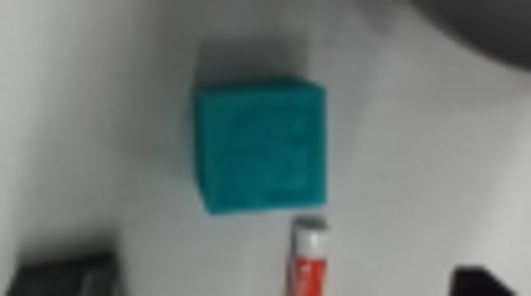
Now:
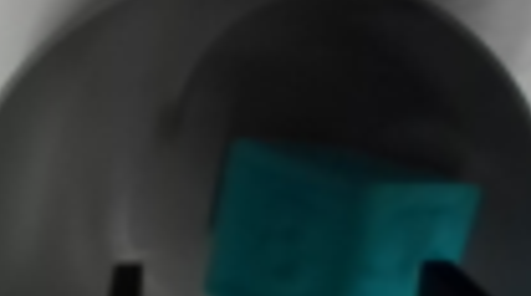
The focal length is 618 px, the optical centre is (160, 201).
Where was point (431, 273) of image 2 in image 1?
on the gripper
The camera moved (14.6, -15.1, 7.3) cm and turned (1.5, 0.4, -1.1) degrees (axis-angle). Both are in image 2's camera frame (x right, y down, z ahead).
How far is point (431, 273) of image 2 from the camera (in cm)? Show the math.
In image 1: it moves with the camera, so can't triangulate
Depth by eye ≈ 14.8 cm
